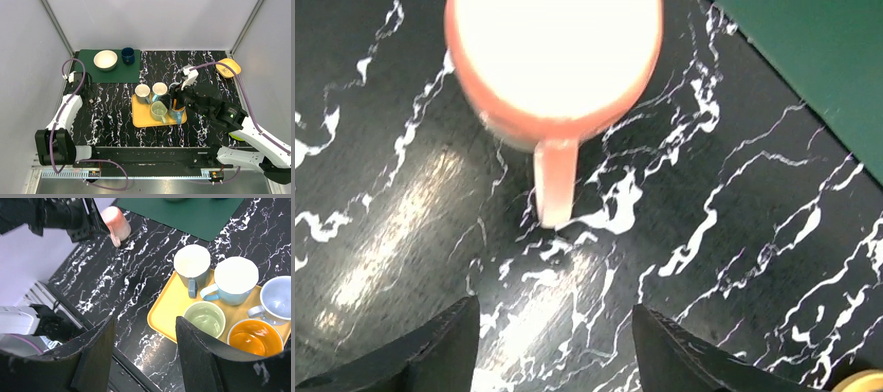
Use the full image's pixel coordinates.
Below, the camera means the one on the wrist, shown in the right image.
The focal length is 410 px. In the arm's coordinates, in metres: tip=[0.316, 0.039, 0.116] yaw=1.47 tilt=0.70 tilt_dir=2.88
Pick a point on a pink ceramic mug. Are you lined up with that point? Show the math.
Pink ceramic mug: pixel (552, 63)
Where the gripper would land, going straight down: (538, 258)
Error right in the picture: about -0.001 m
Error up in the picture: about 0.087 m
Picture right, in the arm's axes = (cos(yaw), sin(yaw)) = (cos(1.47), sin(1.47)) = (0.101, 0.995)
Picture up, in the arm's axes = (-sin(yaw), cos(yaw)) = (-0.995, 0.101)
Move = error right * picture right + error up * picture up = -0.001 * (0.101, 0.995) + 0.087 * (-0.995, 0.101) = (-0.087, 0.008) m
New position = tip + move = (0.316, 0.039) + (-0.087, 0.008) = (0.229, 0.047) m
Distance to move = sqrt((-0.087)^2 + 0.008^2) = 0.087 m
Lined up (within 0.02 m)? 0.087 >= 0.02, so no
